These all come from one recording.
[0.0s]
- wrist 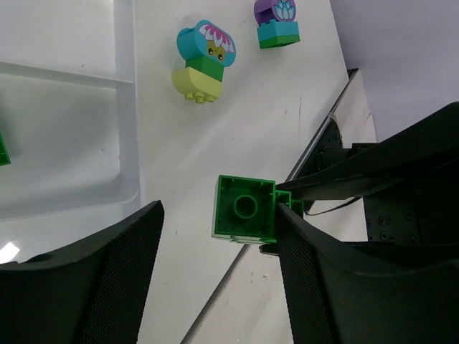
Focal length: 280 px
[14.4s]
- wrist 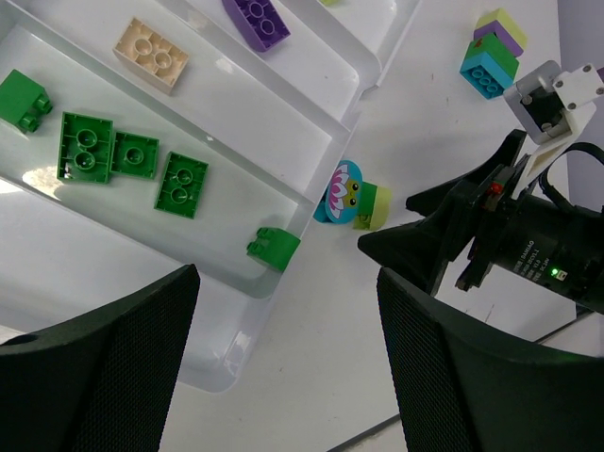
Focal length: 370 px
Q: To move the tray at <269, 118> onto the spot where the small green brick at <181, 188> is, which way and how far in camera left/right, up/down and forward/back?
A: Left: 6.8 cm, down: 7.2 cm and back: 5.0 cm
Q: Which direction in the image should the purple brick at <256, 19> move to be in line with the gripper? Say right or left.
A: Right
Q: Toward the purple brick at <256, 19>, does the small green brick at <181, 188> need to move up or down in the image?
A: Up
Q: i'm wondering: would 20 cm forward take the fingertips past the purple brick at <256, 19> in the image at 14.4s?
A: Nope
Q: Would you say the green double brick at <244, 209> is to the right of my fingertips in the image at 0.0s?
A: Yep
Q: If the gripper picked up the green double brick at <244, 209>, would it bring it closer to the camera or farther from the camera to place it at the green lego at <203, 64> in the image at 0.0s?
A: Farther
